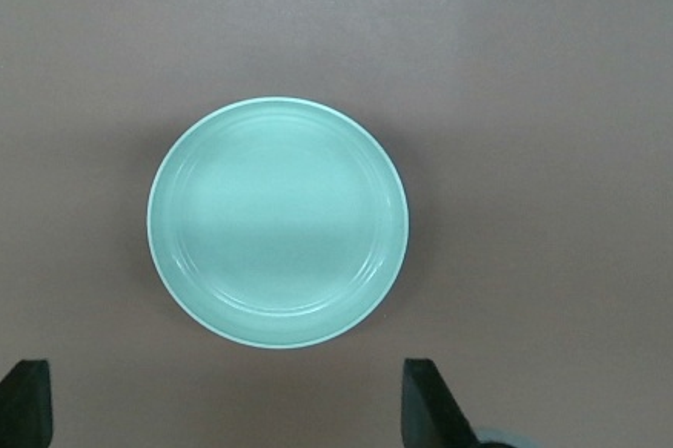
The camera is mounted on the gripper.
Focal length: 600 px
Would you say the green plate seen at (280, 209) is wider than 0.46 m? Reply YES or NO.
NO.
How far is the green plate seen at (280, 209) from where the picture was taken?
About 0.475 m.
